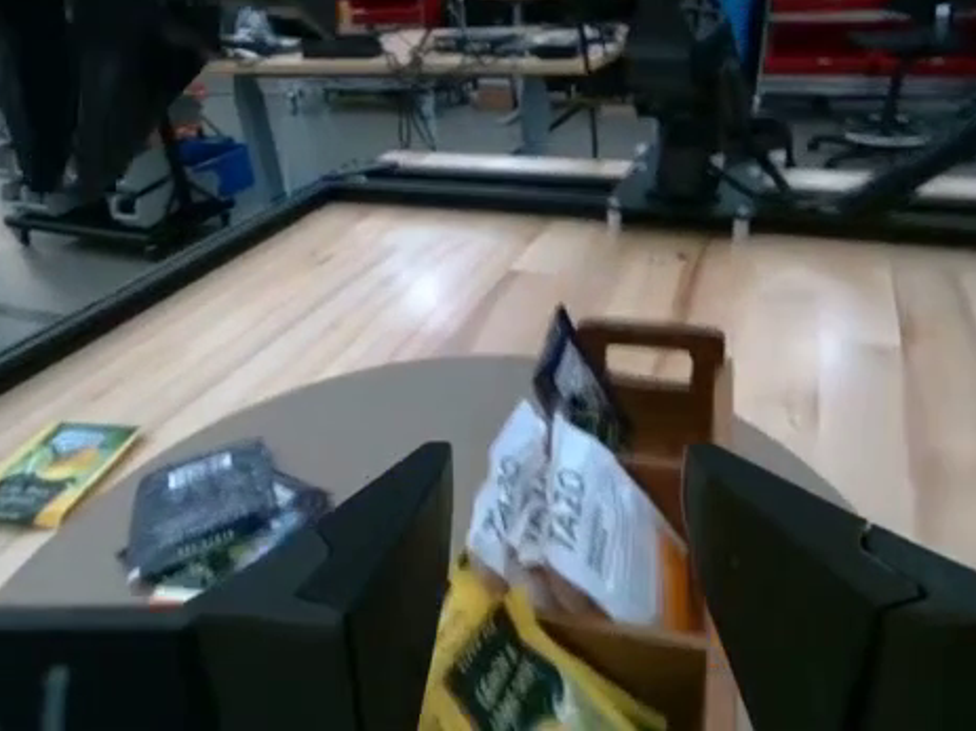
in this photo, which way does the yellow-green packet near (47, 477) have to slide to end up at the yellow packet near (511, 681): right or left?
right
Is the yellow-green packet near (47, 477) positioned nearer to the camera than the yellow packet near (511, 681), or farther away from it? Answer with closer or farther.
farther
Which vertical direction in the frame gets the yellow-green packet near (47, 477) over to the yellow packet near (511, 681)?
down
